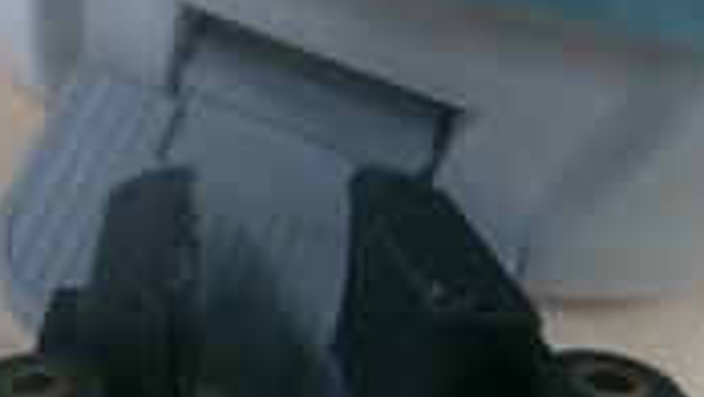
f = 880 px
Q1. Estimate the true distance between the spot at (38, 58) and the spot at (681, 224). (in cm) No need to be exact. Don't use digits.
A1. Nine centimetres

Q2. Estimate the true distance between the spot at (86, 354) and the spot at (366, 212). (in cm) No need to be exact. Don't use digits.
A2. Three centimetres

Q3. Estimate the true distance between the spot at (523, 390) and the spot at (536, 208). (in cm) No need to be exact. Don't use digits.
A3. Five centimetres

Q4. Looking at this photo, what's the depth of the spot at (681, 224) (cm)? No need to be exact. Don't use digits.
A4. Twelve centimetres

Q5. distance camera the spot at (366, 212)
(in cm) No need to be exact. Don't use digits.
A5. Nine centimetres

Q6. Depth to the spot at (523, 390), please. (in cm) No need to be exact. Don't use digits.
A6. Seven centimetres

